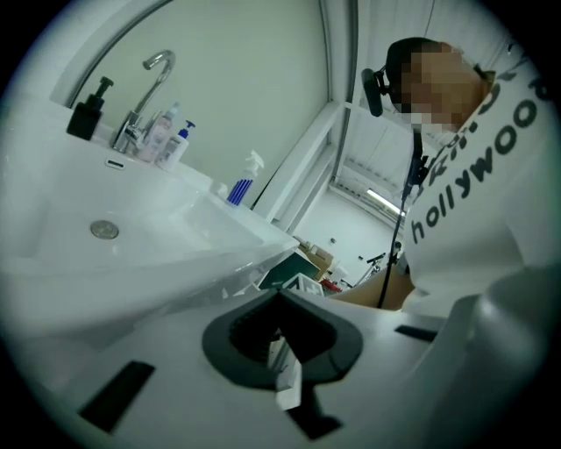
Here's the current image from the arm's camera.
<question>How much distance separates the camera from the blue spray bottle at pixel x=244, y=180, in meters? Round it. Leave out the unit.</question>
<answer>0.52</answer>
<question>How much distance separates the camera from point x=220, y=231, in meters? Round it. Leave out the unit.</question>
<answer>0.39</answer>
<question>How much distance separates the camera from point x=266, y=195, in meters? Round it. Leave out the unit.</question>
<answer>1.46</answer>
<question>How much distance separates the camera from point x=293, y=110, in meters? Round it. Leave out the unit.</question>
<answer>0.99</answer>
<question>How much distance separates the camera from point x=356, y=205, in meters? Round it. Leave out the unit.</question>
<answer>3.77</answer>
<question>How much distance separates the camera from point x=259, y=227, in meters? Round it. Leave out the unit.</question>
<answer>0.45</answer>
